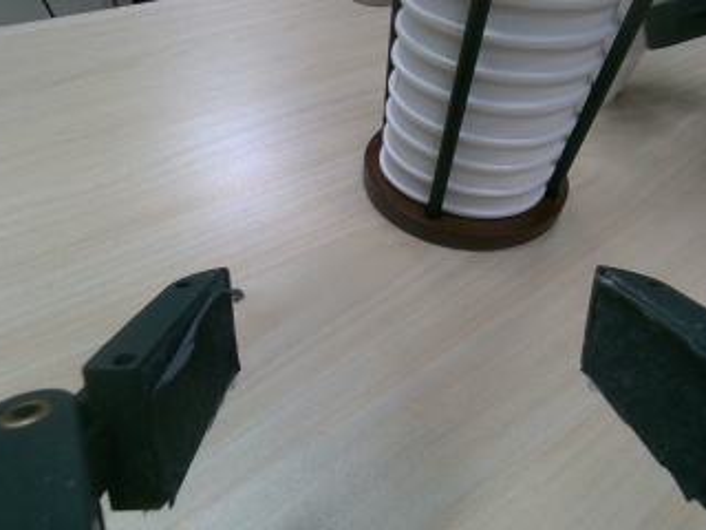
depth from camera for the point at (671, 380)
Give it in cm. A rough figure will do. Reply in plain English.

Along the camera's viewing axis, the point at (671, 380) is 7 cm out.

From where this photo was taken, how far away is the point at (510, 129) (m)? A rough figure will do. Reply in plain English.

The depth of the point at (510, 129) is 0.19 m.

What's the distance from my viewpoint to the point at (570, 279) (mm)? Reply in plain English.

The point at (570, 279) has a depth from the camera of 215 mm.

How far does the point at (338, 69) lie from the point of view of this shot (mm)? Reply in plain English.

The distance from the camera to the point at (338, 69) is 346 mm.

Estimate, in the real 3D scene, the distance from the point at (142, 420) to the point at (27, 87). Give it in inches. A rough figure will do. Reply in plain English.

Going straight from the point at (142, 420) to the point at (27, 87) covers 13 in.

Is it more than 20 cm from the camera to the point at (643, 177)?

Yes

